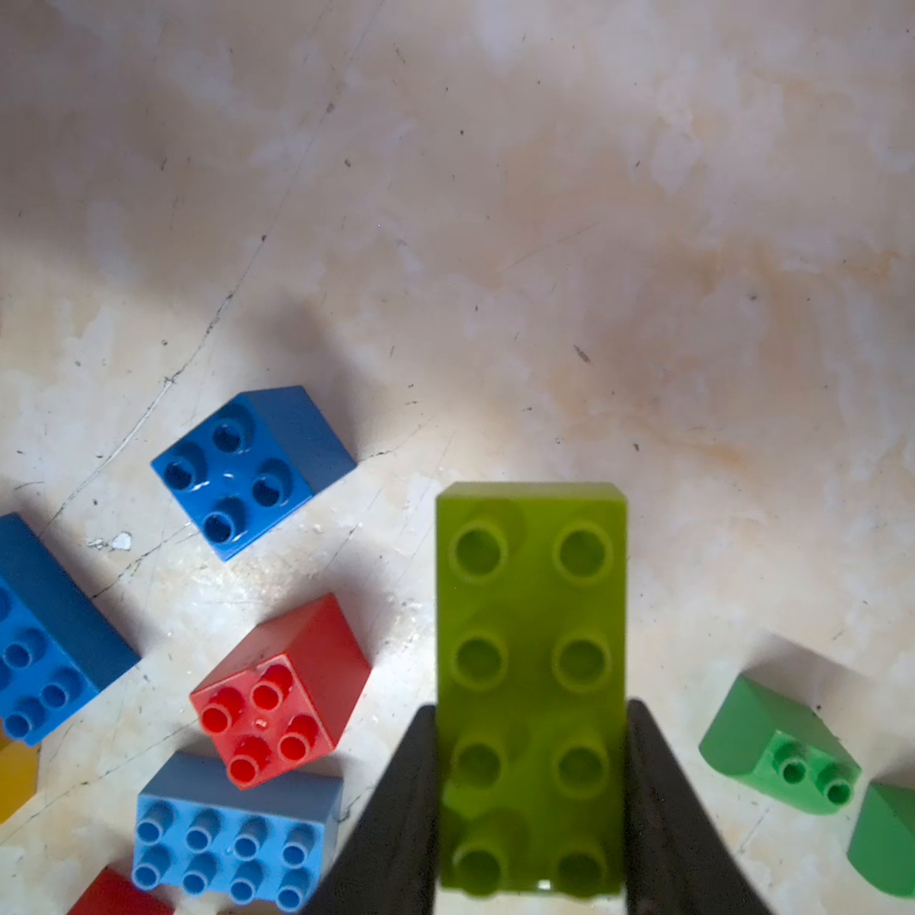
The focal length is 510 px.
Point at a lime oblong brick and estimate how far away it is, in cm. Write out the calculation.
Location: (531, 541)
Edge pixels: (438, 690), (624, 690)
Apparent size = 624 - 438 = 186 px
True size ~ 2.9 cm
Depth = focal length * true size / apparent size = 510 * 2.9 / 186 = 8.0 cm
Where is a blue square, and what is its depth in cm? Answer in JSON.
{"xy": [261, 455], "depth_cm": 13.5}
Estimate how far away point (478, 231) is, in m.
0.164
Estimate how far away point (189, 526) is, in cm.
17.7
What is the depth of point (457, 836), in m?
0.082
